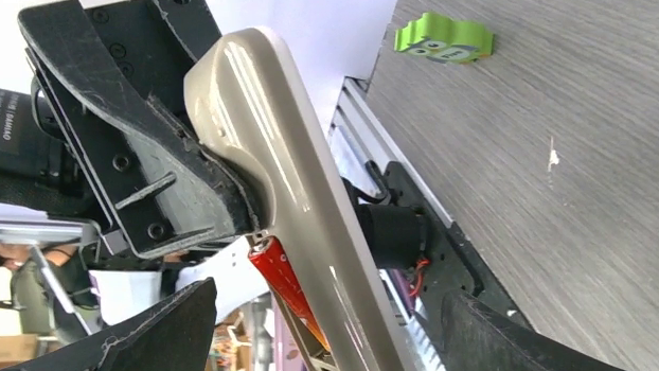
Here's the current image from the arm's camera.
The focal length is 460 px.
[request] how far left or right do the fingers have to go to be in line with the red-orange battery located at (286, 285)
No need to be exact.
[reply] Left by 12 mm.
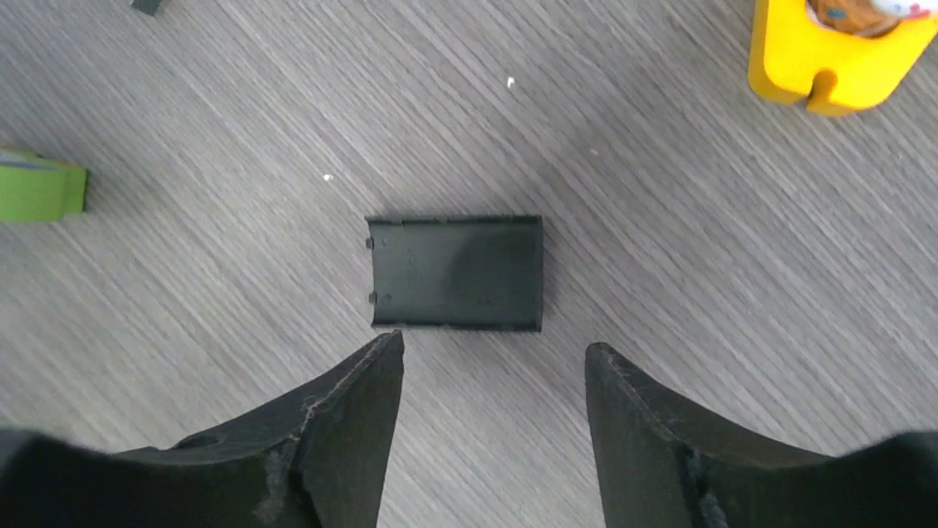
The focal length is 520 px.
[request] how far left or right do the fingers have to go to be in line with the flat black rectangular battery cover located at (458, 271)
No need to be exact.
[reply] Left by 12 mm.
